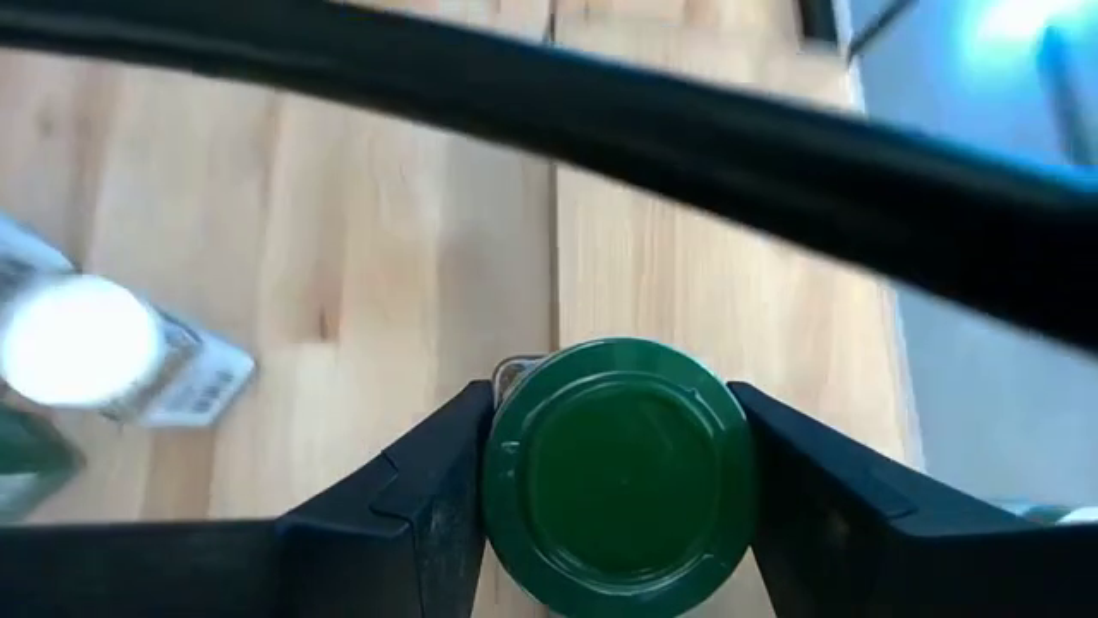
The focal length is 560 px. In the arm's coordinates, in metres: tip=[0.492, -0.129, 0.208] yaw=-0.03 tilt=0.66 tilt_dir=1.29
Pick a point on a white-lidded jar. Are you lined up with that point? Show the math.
White-lidded jar: pixel (78, 344)
Where the gripper would land, going straight down: (610, 405)
Offset right in the image ≈ -0.158 m
Offset up in the image ≈ 0.028 m
Image right, in the arm's axes = (cos(yaw), sin(yaw)) = (cos(-0.03), sin(-0.03)) = (1.000, -0.030)
Image up, in the arm's axes = (-sin(yaw), cos(yaw)) = (0.030, 1.000)
Move = offset right × image right + offset up × image up = -0.158 × (1.000, -0.030) + 0.028 × (0.030, 1.000) = (-0.157, 0.033) m
New position = tip + move = (0.492, -0.129) + (-0.157, 0.033) = (0.335, -0.096) m
Distance to move = √((-0.157)² + 0.033²) = 0.160 m
Lined up (within 0.02 m)? 0.160 ≥ 0.02, so no
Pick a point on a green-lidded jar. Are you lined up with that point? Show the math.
Green-lidded jar: pixel (620, 474)
Where the gripper would land, going straight down: (610, 405)
Offset right in the image ≈ -0.006 m
Offset up in the image ≈ -0.013 m
Image right, in the arm's axes = (cos(yaw), sin(yaw)) = (cos(-0.03), sin(-0.03)) = (1.000, -0.030)
Image up, in the arm's axes = (-sin(yaw), cos(yaw)) = (0.030, 1.000)
Move = offset right × image right + offset up × image up = -0.006 × (1.000, -0.030) + (-0.013) × (0.030, 1.000) = (-0.006, -0.013) m
New position = tip + move = (0.492, -0.129) + (-0.006, -0.013) = (0.486, -0.142) m
Distance to move = √((-0.006)² + (-0.013)²) = 0.014 m
Lined up (within 0.02 m)? 0.014 < 0.02, so yes
